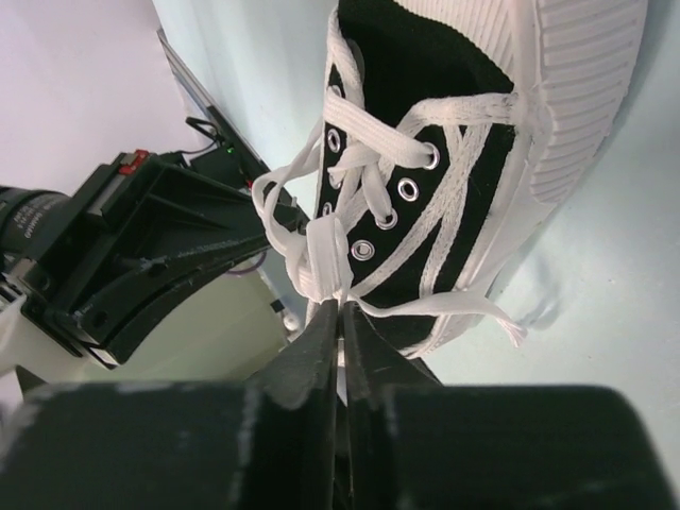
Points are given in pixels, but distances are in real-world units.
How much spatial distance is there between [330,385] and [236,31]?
0.367m

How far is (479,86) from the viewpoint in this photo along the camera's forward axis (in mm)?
108

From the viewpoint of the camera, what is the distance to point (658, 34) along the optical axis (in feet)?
0.333

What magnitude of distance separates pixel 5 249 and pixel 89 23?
58.2 cm

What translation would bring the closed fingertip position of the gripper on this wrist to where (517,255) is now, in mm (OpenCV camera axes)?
(79, -18, 37)

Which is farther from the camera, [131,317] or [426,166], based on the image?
[131,317]

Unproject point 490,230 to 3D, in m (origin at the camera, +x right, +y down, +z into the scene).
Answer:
(0.049, -0.009, 0.139)

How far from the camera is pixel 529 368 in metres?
0.222

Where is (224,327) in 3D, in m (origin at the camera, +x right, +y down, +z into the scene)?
(-0.568, 0.334, 1.965)

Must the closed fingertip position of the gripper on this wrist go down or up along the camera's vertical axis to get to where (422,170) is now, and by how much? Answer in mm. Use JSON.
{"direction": "up", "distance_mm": 45}

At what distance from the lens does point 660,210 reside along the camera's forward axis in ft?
0.400

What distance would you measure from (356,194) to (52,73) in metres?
0.710

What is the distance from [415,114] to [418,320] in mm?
97

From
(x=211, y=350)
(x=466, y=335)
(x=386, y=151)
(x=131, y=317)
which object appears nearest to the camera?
(x=386, y=151)

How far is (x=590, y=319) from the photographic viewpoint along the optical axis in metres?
0.167

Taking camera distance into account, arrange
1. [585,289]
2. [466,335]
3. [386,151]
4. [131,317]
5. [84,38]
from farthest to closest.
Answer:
[84,38]
[466,335]
[131,317]
[585,289]
[386,151]

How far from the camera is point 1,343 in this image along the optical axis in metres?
0.177

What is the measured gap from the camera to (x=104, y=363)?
215 mm

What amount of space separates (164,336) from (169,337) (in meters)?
0.025

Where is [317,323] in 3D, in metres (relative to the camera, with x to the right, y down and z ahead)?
(-0.007, 0.018, 0.113)

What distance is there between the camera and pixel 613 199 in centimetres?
13.3

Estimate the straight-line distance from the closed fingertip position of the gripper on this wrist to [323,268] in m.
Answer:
0.015

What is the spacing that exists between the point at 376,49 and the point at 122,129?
0.771 m

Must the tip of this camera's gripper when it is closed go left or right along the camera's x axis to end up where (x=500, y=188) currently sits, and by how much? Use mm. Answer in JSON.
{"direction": "right", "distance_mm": 48}

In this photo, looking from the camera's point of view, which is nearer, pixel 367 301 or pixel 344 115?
pixel 344 115

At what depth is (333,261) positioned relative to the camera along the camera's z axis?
15.1cm

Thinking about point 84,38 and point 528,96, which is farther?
point 84,38
